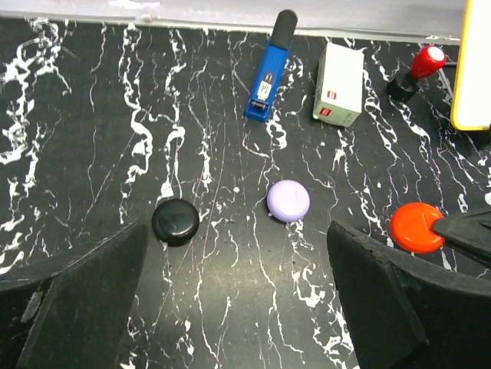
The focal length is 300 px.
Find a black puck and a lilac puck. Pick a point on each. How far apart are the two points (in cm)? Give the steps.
Black puck: pixel (176, 221), depth ≈ 31.0 cm
Lilac puck: pixel (288, 201), depth ≈ 33.8 cm
Gap in the image plane ≈ 12.2 cm
Depth gap = 33.8 - 31.0 = 2.8 cm
Straight-line distance = sqrt(gap in the image plane^2 + depth gap^2) = sqrt(12.2^2 + 2.8^2) = 12.5 cm
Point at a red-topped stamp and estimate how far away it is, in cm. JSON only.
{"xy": [417, 70], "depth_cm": 40.8}
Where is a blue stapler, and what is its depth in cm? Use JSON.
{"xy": [268, 73], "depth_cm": 37.6}
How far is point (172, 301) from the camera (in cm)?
30.0
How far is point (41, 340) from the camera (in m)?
0.071
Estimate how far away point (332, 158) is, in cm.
39.4
